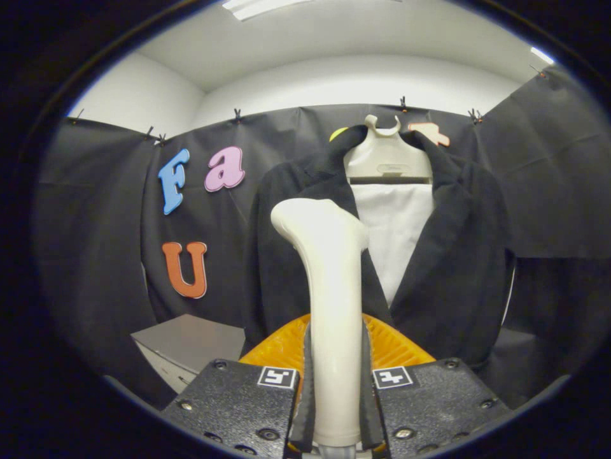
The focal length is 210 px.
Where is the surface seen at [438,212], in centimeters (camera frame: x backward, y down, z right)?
(-20.7, -2.4, 15.7)

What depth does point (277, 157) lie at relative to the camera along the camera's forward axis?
0.747 meters

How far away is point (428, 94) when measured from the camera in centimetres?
63.8

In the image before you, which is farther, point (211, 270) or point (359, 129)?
point (211, 270)

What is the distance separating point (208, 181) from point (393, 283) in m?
0.828

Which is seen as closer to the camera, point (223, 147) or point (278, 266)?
point (278, 266)

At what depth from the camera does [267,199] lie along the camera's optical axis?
285 millimetres

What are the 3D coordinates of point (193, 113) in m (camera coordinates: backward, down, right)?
(-0.957, -0.840, -0.773)

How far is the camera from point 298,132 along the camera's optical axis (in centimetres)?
74.1

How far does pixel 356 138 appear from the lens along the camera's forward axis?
283mm

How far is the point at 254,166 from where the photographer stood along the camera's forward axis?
2.487 ft

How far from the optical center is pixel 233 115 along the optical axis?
829 millimetres

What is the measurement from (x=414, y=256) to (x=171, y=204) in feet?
3.232

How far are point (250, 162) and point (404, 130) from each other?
64.3 centimetres

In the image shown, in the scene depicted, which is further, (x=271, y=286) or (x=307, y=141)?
(x=307, y=141)

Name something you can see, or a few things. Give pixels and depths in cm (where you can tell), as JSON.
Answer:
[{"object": "pale hanger", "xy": [386, 160]}, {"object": "grey counter", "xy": [188, 344], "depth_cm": 41.1}, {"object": "garment steamer", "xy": [328, 287], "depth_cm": 11.4}, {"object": "black jacket", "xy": [455, 255], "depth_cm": 20.4}]

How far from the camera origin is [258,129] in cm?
76.8

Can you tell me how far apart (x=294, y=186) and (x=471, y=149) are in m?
0.851
